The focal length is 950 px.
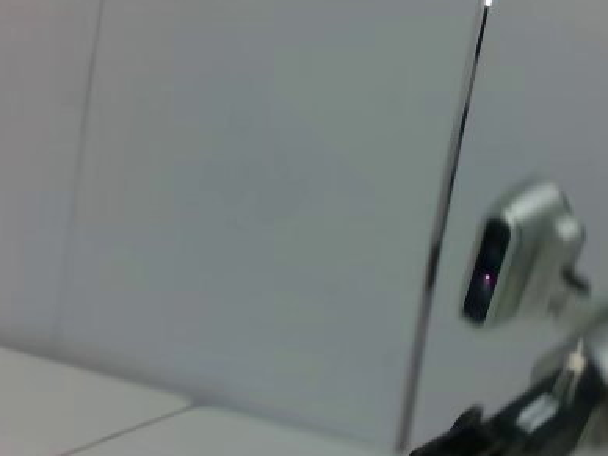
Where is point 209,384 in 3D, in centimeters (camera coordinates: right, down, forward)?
(-9.2, 15.2, 91.8)

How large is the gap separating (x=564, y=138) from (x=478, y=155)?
0.070m

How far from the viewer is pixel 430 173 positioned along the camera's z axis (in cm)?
84.1

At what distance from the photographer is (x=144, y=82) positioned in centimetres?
93.0

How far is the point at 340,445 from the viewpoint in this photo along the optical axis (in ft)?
2.781

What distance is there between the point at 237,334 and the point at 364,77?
0.267 metres

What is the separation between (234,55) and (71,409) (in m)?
0.357

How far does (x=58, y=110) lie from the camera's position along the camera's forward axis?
0.963 metres

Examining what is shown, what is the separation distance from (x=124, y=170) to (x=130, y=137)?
0.033 m

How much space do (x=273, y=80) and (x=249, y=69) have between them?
0.085 ft

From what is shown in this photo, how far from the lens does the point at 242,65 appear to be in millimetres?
896

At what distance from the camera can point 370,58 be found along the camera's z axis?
2.808ft

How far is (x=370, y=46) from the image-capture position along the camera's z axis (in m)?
0.856

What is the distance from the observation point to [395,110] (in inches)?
33.47

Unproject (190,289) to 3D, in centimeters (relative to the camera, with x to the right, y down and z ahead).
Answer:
(-11.0, 5.9, 92.1)

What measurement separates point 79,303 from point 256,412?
0.219m

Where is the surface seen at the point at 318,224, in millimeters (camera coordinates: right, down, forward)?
(14, -3, 875)

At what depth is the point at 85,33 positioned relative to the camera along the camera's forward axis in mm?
951
